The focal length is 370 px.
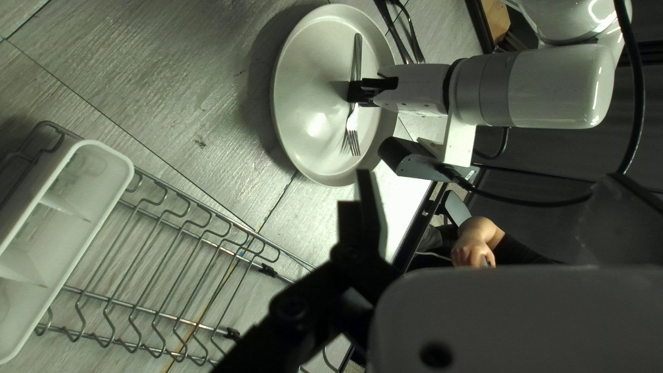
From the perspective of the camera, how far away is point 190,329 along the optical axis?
0.447 m

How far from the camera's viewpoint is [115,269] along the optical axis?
378 millimetres

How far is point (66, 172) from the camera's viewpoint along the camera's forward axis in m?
0.330

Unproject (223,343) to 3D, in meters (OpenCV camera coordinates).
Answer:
(-0.137, 0.206, 0.485)

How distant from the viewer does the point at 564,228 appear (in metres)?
1.929

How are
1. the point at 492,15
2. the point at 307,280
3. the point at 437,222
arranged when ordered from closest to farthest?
the point at 307,280
the point at 492,15
the point at 437,222

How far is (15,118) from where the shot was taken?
0.307 meters

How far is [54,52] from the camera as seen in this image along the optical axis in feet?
1.048

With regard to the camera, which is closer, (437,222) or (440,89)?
(440,89)

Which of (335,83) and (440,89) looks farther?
(335,83)

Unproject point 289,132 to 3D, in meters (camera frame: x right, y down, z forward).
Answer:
(-0.054, -0.072, 0.504)

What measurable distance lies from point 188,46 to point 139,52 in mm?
51

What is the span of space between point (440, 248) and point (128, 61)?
118.5 centimetres

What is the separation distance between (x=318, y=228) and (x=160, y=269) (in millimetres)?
238

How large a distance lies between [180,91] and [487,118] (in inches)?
12.99

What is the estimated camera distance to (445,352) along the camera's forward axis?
66 millimetres

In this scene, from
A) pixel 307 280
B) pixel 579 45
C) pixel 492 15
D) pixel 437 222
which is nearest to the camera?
pixel 307 280

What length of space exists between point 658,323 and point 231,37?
0.446 metres

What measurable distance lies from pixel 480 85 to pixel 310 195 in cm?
27.5

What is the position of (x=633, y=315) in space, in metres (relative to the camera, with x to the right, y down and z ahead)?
(0.057, 0.024, 0.070)

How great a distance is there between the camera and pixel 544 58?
0.343m

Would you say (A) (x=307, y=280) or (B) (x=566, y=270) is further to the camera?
(A) (x=307, y=280)

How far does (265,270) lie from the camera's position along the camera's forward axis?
0.511 metres
